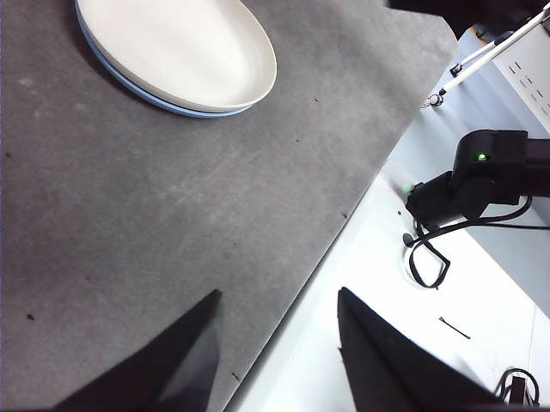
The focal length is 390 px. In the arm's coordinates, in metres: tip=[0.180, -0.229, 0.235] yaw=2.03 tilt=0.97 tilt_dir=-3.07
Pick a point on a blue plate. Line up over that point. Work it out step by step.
Blue plate: pixel (161, 103)
Going straight down, the gripper lands at: (144, 374)
Error right in the image ≈ -0.029 m (as if seen from straight overhead; perspective puts the point's pixel right of the landing spot)
Error up in the image ≈ 0.228 m
Image right, in the arm's axes = (cos(yaw), sin(yaw)) = (cos(2.03), sin(2.03)) = (-0.443, 0.896)
Image up, in the arm's axes = (-sin(yaw), cos(yaw)) = (-0.896, -0.443)
Move = error right · image right + error up · image up = -0.029 · (-0.443, 0.896) + 0.228 · (-0.896, -0.443) = (-0.191, -0.127) m
New position = tip + move = (0.180, -0.229) + (-0.191, -0.127) = (-0.011, -0.356) m
Distance to move = √((-0.191)² + (-0.127)²) = 0.229 m
Already lined up (within 0.02 m)? 0.229 ≥ 0.02, so no
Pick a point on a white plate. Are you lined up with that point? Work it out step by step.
White plate: pixel (201, 55)
Going straight down, the gripper lands at: (144, 374)
Error right in the image ≈ 0.004 m
Error up in the image ≈ 0.320 m
Image right, in the arm's axes = (cos(yaw), sin(yaw)) = (cos(2.03), sin(2.03)) = (-0.443, 0.896)
Image up, in the arm's axes = (-sin(yaw), cos(yaw)) = (-0.896, -0.443)
Move = error right · image right + error up · image up = 0.004 · (-0.443, 0.896) + 0.320 · (-0.896, -0.443) = (-0.288, -0.138) m
New position = tip + move = (0.180, -0.229) + (-0.288, -0.138) = (-0.108, -0.367) m
Distance to move = √((-0.288)² + (-0.138)²) = 0.319 m
Lined up (within 0.02 m)? 0.319 ≥ 0.02, so no
